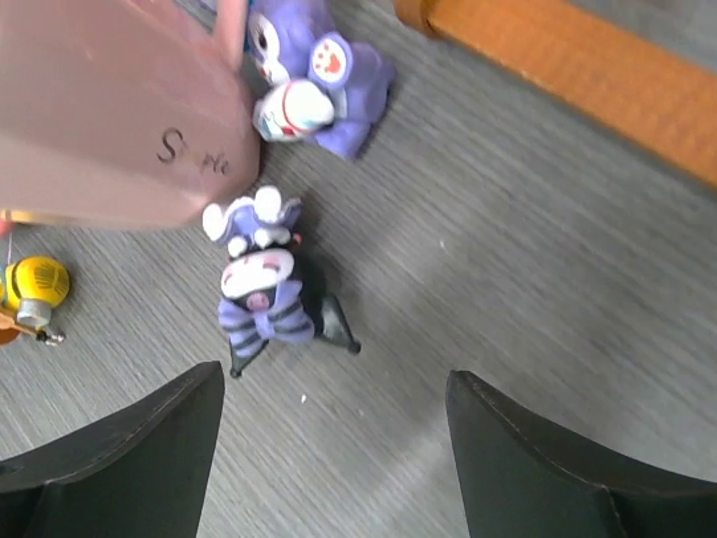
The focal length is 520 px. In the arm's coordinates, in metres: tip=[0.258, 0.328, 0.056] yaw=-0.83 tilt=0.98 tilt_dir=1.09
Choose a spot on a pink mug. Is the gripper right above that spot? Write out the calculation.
Pink mug: at (98, 113)
Spot straight below the gripper: (383, 371)
Offset right in the picture ≈ -0.040 m
Offset up in the picture ≈ 0.066 m
Picture right, in the arm's axes = (cos(yaw), sin(yaw)) = (cos(-0.83), sin(-0.83)) = (0.675, -0.738)
Picture up, in the arm's axes = (-sin(yaw), cos(yaw)) = (0.738, 0.675)
Move = offset right × picture right + offset up × picture up = -0.040 × (0.675, -0.738) + 0.066 × (0.738, 0.675) = (0.022, 0.074) m
Target = tip + move = (0.258, 0.328) + (0.022, 0.074) = (0.280, 0.402) m
Length of the move = √(0.022² + 0.074²) = 0.077 m
Lined up (within 0.02 m)? 0.077 ≥ 0.02, so no
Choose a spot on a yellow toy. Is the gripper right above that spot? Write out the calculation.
Yellow toy: at (13, 301)
Spot straight below the gripper: (383, 371)
Offset right in the picture ≈ -0.175 m
Offset up in the picture ≈ 0.026 m
Picture right, in the arm's axes = (cos(yaw), sin(yaw)) = (cos(-0.83), sin(-0.83)) = (0.675, -0.738)
Picture up, in the arm's axes = (-sin(yaw), cos(yaw)) = (0.738, 0.675)
Move = offset right × picture right + offset up × picture up = -0.175 × (0.675, -0.738) + 0.026 × (0.738, 0.675) = (-0.099, 0.147) m
Target = tip + move = (0.258, 0.328) + (-0.099, 0.147) = (0.159, 0.475) m
Length of the move = √((-0.099)² + 0.147²) = 0.177 m
Lined up (within 0.02 m)? 0.177 ≥ 0.02, so no
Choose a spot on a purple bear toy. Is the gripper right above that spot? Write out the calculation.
Purple bear toy: at (296, 43)
Spot straight below the gripper: (383, 371)
Offset right in the picture ≈ -0.014 m
Offset up in the picture ≈ 0.102 m
Picture right, in the arm's axes = (cos(yaw), sin(yaw)) = (cos(-0.83), sin(-0.83)) = (0.675, -0.738)
Picture up, in the arm's axes = (-sin(yaw), cos(yaw)) = (0.738, 0.675)
Move = offset right × picture right + offset up × picture up = -0.014 × (0.675, -0.738) + 0.102 × (0.738, 0.675) = (0.066, 0.079) m
Target = tip + move = (0.258, 0.328) + (0.066, 0.079) = (0.324, 0.407) m
Length of the move = √(0.066² + 0.079²) = 0.103 m
Lined up (within 0.02 m)? 0.103 ≥ 0.02, so no
